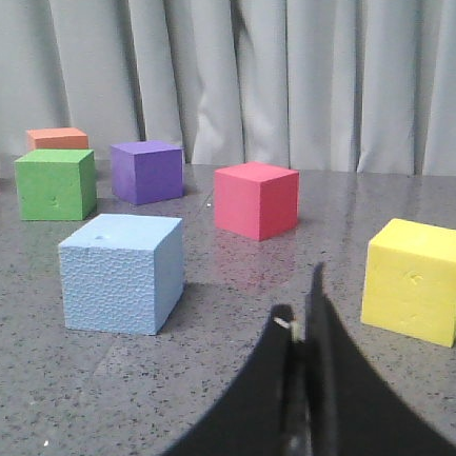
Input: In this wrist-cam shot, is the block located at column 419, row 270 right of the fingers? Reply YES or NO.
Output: YES
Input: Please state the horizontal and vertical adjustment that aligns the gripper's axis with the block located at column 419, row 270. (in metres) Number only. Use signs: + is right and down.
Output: (0.08, 0.09)
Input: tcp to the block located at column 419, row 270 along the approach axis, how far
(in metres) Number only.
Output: 0.20
